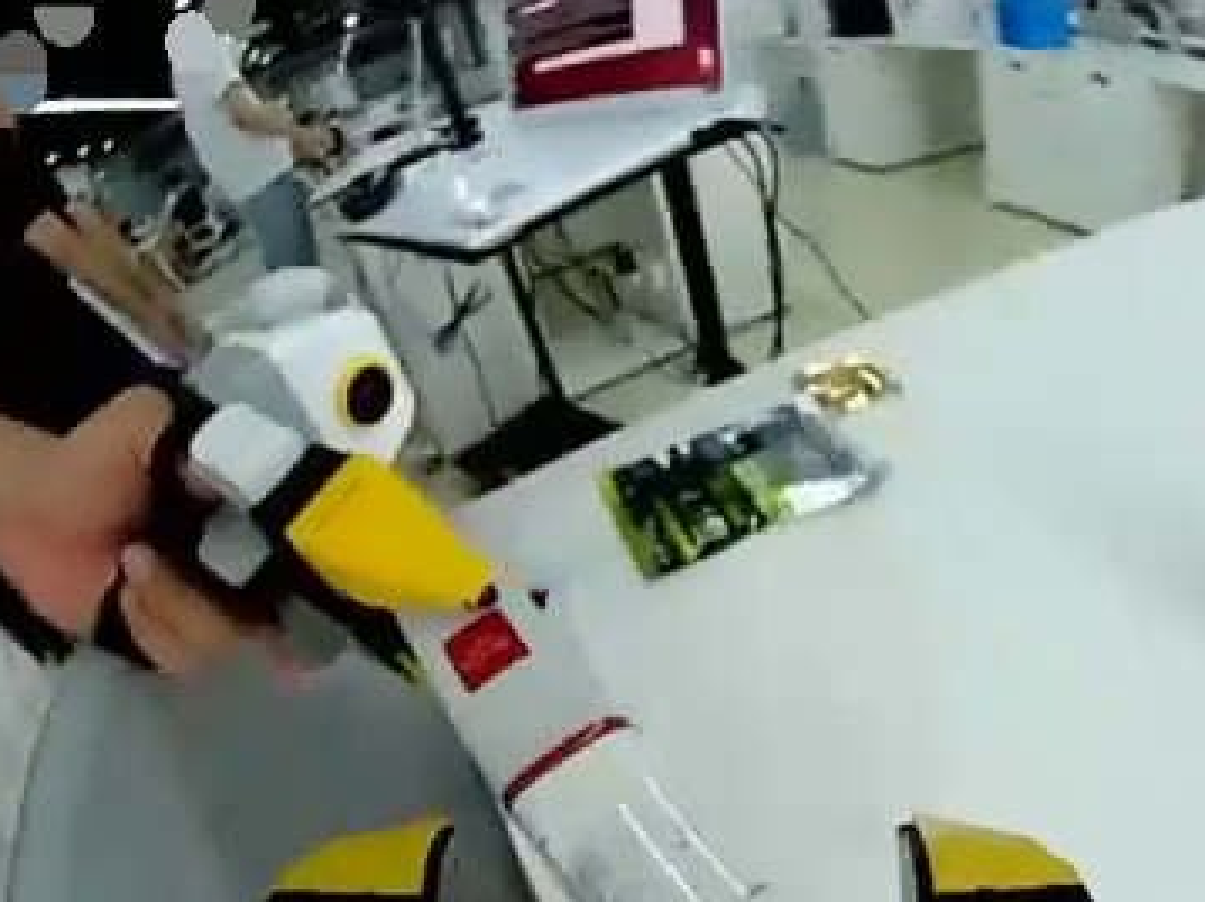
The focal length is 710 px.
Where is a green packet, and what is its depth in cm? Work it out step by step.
Location: (772, 469)
Edges: (620, 529), (845, 438)
Size in pixels = sqrt((845 - 620)**2 + (529 - 438)**2) = 243 px
True size ~ 15.5 cm
Depth = focal length * true size / size in pixels = 710 * 15.5 / 243 = 45.3 cm
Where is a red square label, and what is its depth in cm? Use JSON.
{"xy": [486, 644], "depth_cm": 13.4}
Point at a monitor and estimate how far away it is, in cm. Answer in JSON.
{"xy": [614, 5], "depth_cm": 51.4}
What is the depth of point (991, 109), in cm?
237.7
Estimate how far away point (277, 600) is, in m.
0.20
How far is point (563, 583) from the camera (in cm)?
40.5
